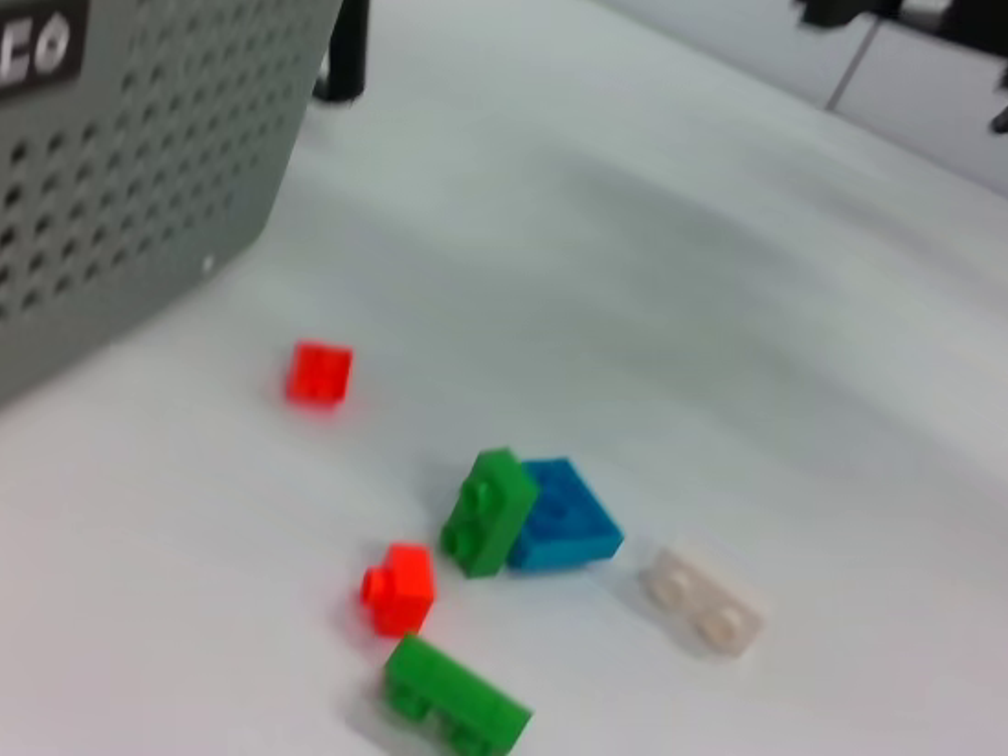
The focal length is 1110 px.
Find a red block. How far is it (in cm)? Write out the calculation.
Pixel: (399, 586)
Opposite edges: (362, 590), (434, 590)
Apparent size = 434 - 362 = 72 px
Real size ≈ 1.7 cm
Distance = focal length · real size / apparent size = 1110 · 1.7 / 72 = 26.2 cm
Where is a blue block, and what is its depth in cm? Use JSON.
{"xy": [566, 534], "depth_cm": 29.2}
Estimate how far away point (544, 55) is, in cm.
69.1
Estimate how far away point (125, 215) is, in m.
0.269
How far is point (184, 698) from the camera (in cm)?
22.8
